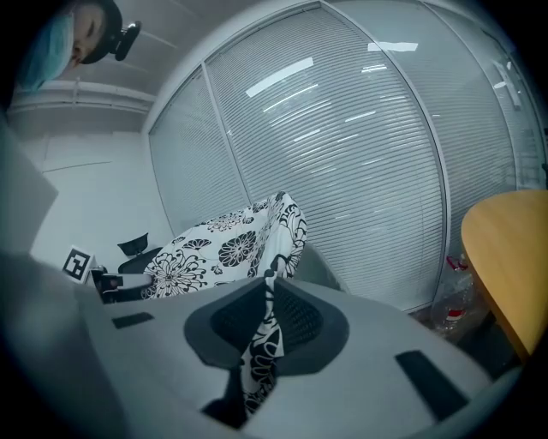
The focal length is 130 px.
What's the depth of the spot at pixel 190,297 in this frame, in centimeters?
6.1
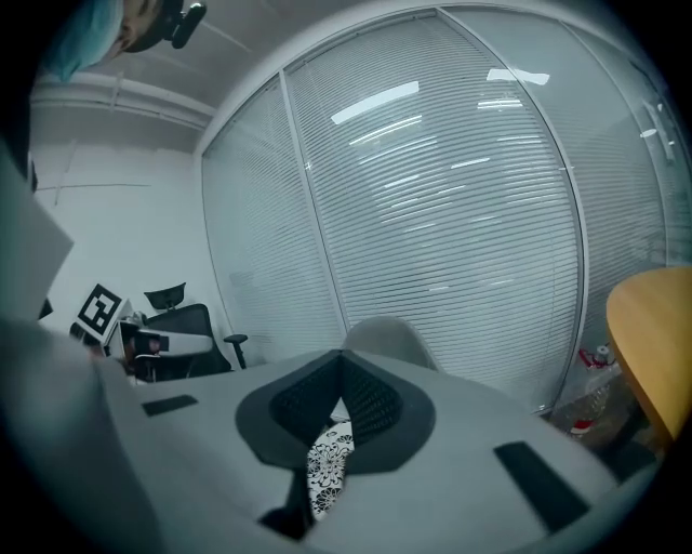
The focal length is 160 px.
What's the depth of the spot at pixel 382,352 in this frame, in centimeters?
53.4
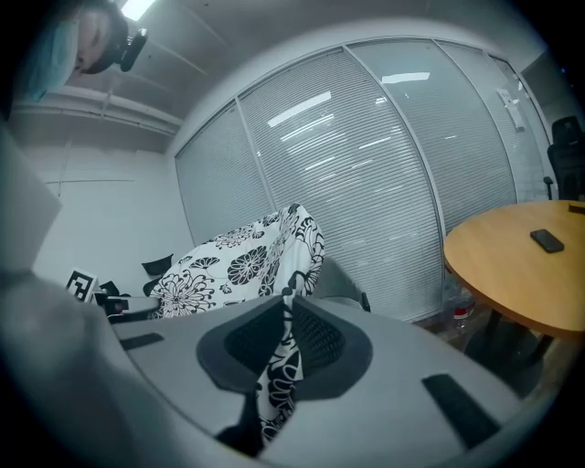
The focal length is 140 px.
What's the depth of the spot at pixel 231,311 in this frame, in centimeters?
7.2
